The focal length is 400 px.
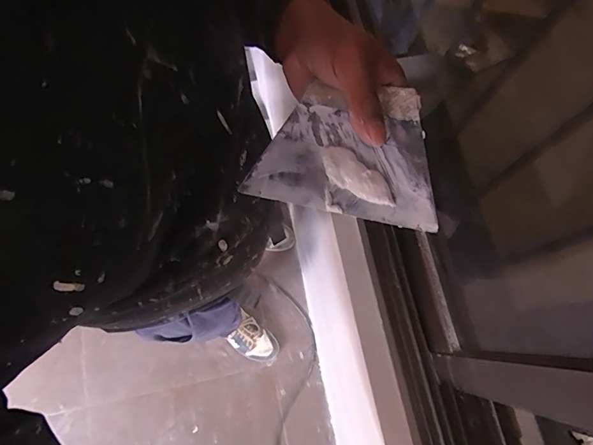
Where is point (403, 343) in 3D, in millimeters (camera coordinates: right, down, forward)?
(117, 133, 439)

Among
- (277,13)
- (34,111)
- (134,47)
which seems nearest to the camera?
(34,111)

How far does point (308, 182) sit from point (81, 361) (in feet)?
4.801

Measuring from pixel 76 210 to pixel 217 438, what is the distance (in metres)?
1.339

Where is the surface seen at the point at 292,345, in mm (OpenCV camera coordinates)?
(-15, 431, 1408)

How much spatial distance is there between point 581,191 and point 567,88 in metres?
0.111

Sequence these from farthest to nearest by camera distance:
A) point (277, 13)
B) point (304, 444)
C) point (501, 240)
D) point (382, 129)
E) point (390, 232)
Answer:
point (304, 444) > point (501, 240) > point (390, 232) > point (277, 13) > point (382, 129)

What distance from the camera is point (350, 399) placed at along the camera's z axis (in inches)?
53.33

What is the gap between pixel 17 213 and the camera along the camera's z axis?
0.612 feet

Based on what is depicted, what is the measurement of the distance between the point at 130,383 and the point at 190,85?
4.703ft

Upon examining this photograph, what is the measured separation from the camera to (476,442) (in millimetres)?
424

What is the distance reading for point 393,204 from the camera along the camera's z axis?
280 mm

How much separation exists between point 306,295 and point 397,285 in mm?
1015

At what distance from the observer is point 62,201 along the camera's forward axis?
0.202 meters

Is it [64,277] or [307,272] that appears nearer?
[64,277]

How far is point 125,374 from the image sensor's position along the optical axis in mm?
1431

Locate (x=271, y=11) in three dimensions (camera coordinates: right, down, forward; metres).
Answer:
(-0.020, -0.171, 0.323)

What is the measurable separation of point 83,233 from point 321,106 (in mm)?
187

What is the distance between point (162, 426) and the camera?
1.352 metres

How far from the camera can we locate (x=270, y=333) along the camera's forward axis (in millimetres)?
1412

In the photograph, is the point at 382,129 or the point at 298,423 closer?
the point at 382,129

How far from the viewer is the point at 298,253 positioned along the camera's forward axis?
1.472m

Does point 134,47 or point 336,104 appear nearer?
point 134,47
